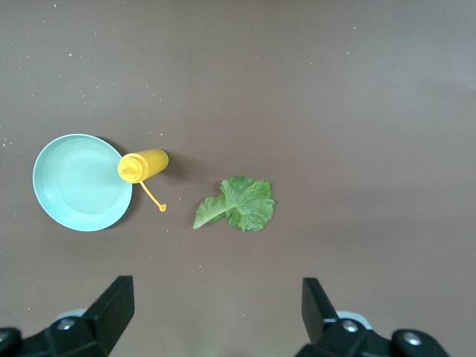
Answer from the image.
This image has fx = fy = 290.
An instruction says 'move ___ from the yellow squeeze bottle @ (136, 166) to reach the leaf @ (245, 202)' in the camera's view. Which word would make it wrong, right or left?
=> Left
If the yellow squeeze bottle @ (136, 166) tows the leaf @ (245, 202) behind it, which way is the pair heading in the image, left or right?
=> Left
